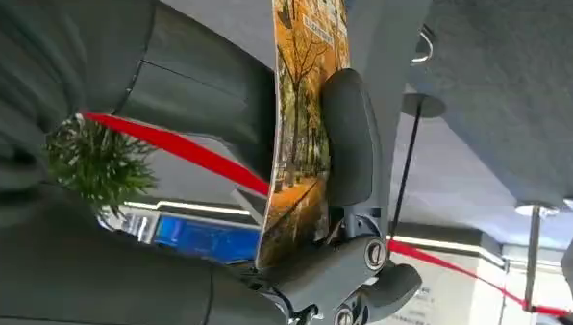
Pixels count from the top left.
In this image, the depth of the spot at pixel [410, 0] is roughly 1.21 meters.
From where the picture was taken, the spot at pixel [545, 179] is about 2.78 meters away.
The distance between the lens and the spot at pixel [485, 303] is 4.75 meters.
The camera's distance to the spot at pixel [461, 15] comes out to 1.53 meters.
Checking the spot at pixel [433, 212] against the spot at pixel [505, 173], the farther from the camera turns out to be the spot at pixel [433, 212].
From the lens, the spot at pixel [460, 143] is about 2.61 meters away.
